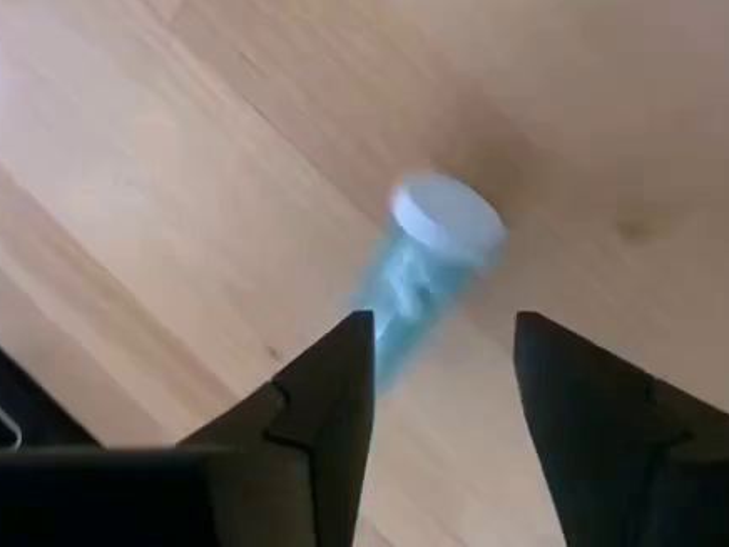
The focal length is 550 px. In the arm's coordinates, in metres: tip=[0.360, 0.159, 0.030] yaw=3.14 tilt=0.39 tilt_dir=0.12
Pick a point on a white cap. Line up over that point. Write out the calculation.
White cap: at (442, 211)
Spot straight below the gripper: (497, 259)
Gap right in the picture ≈ -0.014 m
Gap up in the picture ≈ 0.014 m
Picture right, in the arm's axes = (cos(yaw), sin(yaw)) = (cos(3.14), sin(3.14)) = (-1.000, 0.002)
Picture up, in the arm's axes = (-sin(yaw), cos(yaw)) = (-0.002, -1.000)
Move = gap right · picture right + gap up · picture up = -0.014 · (-1.000, 0.002) + 0.014 · (-0.002, -1.000) = (0.014, -0.014) m
New position = tip + move = (0.360, 0.159) + (0.014, -0.014) = (0.374, 0.145) m
Distance to move = √(0.014² + (-0.014)²) = 0.01980 m
Lined up before the move (within 0.02 m)? 0.01980 < 0.02, so yes
